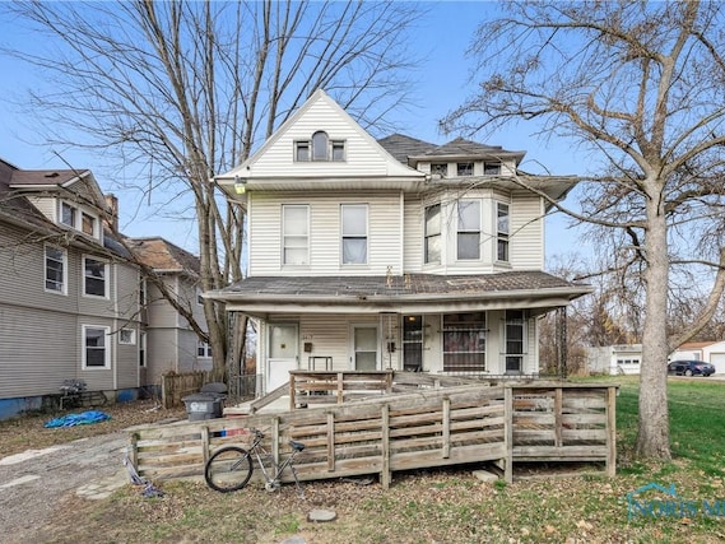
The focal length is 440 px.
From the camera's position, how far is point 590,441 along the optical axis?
22.3 ft

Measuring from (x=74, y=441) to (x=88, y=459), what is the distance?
230 centimetres

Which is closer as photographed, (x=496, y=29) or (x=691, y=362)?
(x=496, y=29)

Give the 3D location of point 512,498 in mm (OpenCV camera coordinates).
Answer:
(1919, 2897, 5684)

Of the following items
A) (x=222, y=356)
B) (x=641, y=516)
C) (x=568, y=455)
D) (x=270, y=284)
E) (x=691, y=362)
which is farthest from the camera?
(x=691, y=362)

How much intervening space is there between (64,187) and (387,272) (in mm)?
11970

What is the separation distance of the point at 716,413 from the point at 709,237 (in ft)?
24.4

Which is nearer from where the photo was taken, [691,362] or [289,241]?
[289,241]

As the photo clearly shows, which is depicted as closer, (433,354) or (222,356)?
(433,354)

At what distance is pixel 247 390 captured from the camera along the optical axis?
55.6 feet

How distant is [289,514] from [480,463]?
3.25 m

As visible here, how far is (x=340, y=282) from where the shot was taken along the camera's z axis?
11.3 metres

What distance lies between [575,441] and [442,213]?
646cm

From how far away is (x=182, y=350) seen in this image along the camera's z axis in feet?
74.0

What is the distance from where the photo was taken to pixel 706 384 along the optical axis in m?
26.0

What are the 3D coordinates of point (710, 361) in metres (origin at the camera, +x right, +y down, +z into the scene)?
(37.43, 9.60, 48.24)

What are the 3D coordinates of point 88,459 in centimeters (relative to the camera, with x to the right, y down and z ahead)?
(-520, 355, 831)

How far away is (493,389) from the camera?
6.49 metres

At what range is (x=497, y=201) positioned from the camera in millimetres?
11762

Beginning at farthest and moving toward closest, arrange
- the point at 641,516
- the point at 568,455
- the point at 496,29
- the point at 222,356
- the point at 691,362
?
the point at 691,362 → the point at 222,356 → the point at 496,29 → the point at 568,455 → the point at 641,516

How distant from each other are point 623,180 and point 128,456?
9373mm

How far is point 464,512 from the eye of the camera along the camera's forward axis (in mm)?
5267

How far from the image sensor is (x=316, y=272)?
11755 millimetres
